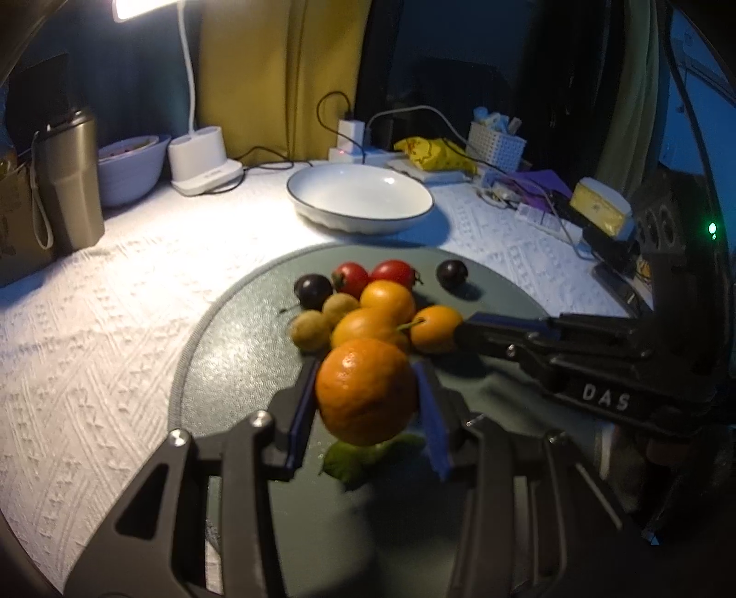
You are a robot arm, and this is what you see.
Query: How far back from the lens is the tangerine near (366, 391)?
Result: ~9.2 cm
Query: Find the distance between the white bowl near (361, 198) and the camera.
Result: ~35.0 cm
Query: Can you estimate how far the tangerine near (366, 391) is from the white bowl near (361, 198)?
Result: ~30.4 cm
Query: Where along the depth axis is the spot at (350, 450), counting from the camera?
Result: ~12.5 cm
Query: how far away is the spot at (233, 138) from the camera in this shot
Result: ~37.7 cm
Query: How much is the distance from the spot at (233, 138) to the spot at (342, 273)?
Result: ~36.7 cm
Query: Check the photo: how much farther is the spot at (288, 117) than the spot at (543, 341)?
Result: ~28.8 cm
